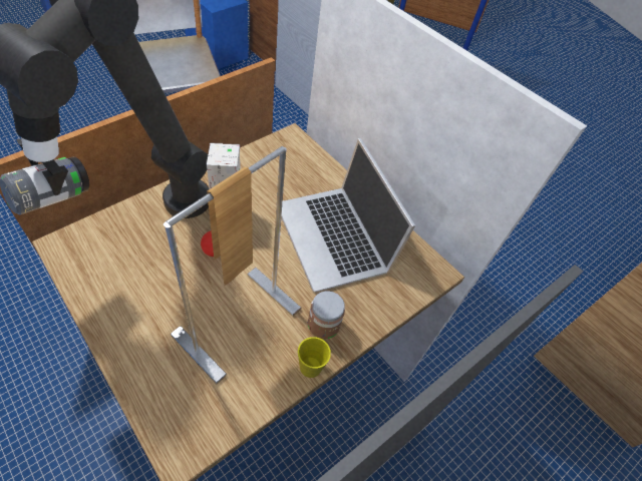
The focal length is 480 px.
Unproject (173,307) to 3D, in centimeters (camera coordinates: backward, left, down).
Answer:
(-110.9, 35.2, 15.9)

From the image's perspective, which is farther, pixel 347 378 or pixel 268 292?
pixel 347 378

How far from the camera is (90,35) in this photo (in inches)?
29.45

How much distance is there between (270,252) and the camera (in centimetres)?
123.7

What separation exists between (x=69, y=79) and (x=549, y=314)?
2.140 metres

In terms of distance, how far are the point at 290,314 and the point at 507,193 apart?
1.861 feet

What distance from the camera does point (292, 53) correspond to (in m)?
2.716

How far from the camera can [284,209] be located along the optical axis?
1312 mm

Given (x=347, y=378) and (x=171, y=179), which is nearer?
(x=171, y=179)

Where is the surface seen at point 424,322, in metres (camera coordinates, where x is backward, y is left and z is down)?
(-1.626, -0.344, 0.274)

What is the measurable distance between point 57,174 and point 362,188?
733 millimetres

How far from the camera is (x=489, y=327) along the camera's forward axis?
214.6 cm

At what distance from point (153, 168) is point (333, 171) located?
0.562m

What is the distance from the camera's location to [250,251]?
0.906m

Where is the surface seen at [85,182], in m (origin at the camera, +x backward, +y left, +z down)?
(-0.912, 0.466, -0.114)

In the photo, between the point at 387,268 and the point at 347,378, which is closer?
the point at 387,268

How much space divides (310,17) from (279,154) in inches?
76.61

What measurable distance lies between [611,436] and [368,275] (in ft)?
4.543

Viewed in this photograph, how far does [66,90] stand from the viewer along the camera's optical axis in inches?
28.94

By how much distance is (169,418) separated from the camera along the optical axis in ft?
3.147

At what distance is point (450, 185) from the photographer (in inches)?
48.82
